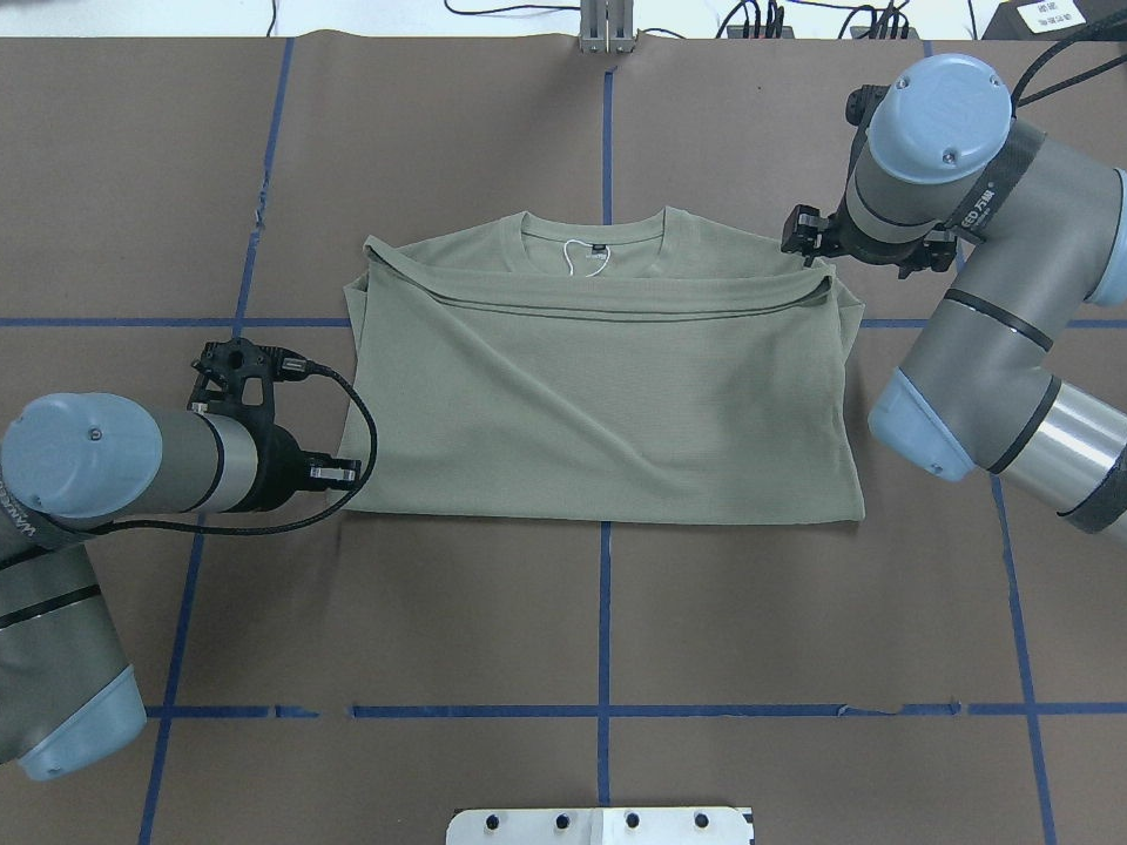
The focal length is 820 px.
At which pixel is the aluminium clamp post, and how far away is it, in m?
(606, 25), 0.990 m
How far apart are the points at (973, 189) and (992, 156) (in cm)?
2.1
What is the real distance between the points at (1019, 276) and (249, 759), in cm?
74.0
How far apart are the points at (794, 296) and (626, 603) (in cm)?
37.6
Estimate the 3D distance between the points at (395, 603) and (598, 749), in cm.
23.6
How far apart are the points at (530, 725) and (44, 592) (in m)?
0.402
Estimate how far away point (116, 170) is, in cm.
96.9
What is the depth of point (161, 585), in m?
0.794
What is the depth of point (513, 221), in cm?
93.2
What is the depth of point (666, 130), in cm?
99.1
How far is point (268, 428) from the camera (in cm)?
65.5
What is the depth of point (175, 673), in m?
0.764
